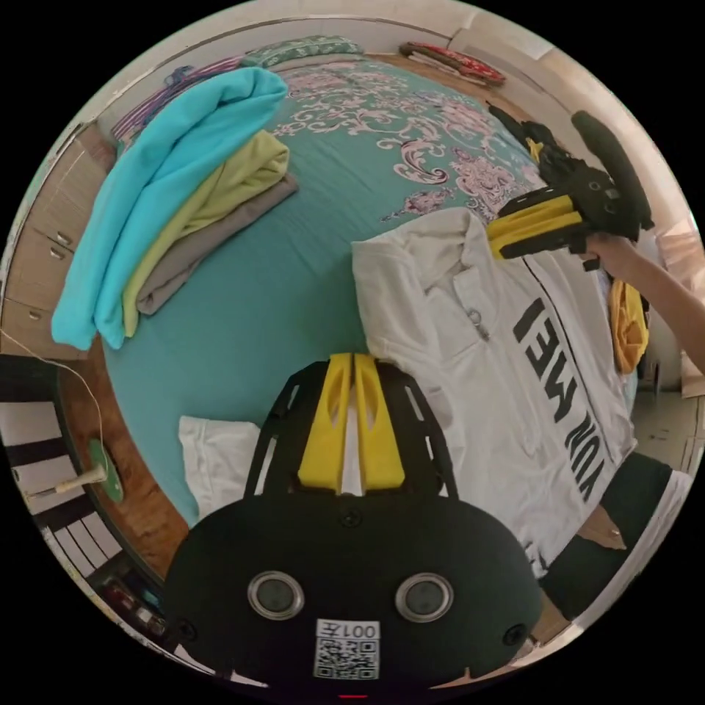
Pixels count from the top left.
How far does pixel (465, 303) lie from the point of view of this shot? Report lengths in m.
0.226m.

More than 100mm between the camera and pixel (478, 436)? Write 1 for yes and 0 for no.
1

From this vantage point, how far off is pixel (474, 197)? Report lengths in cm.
25.9cm.

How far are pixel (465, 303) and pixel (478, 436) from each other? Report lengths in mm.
166mm.

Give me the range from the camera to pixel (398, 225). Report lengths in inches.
9.6in.

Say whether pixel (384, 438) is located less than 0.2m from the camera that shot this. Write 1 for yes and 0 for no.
1

